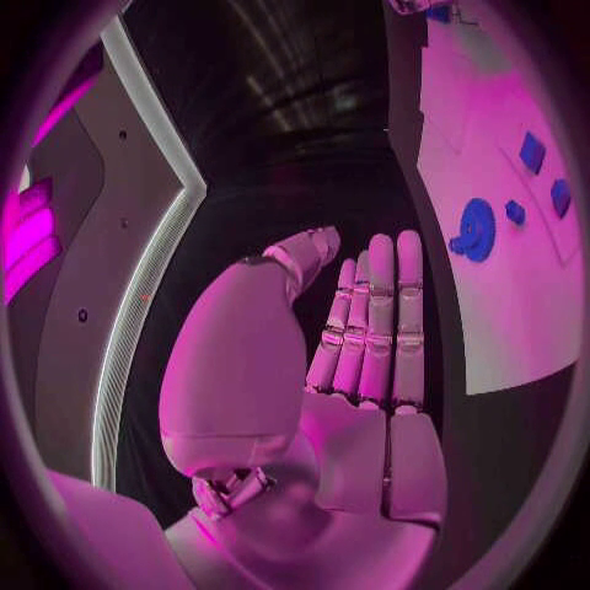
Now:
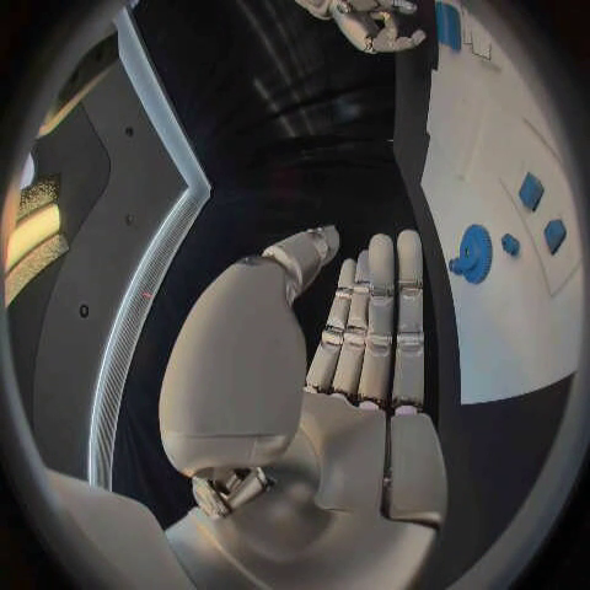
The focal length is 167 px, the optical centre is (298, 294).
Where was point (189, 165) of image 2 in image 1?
[185, 165]
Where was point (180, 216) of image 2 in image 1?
[176, 217]
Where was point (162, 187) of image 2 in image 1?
[158, 188]
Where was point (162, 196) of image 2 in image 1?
[159, 197]
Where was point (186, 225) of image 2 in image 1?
[183, 225]
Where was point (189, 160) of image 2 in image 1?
[185, 160]
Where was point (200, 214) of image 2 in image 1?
[197, 214]
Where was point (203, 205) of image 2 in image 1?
[199, 205]
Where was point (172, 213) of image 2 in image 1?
[169, 214]
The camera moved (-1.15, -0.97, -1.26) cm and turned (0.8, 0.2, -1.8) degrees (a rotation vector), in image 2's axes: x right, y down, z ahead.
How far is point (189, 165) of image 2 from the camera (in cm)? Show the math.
Same point in image 1: (185, 165)
Lens distortion: too large to triangulate
Depth by eye ≈ 118.7 cm
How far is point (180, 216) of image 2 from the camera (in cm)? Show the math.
Same point in image 1: (176, 217)
Lens distortion: too large to triangulate
Depth by eye ≈ 114.8 cm
